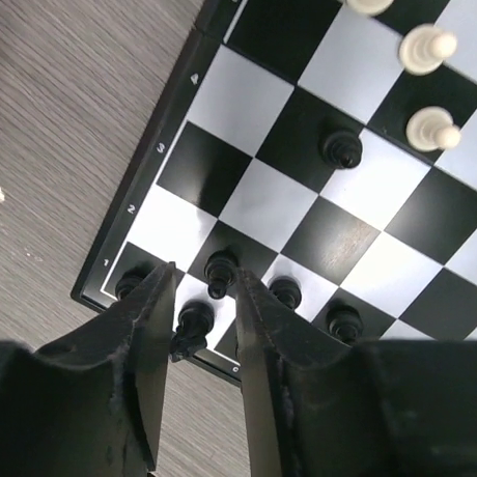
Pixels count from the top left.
**Question:** Measuring sideways from the white pawn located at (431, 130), which edge of the frame, left or right, could a ruler reach in the shortest distance?
[A] left [B] right
**Answer:** B

**Question:** To hold on to the white pawn with a single half-width crop, which side should I cut away, right or left?
[A] right [B] left
**Answer:** B

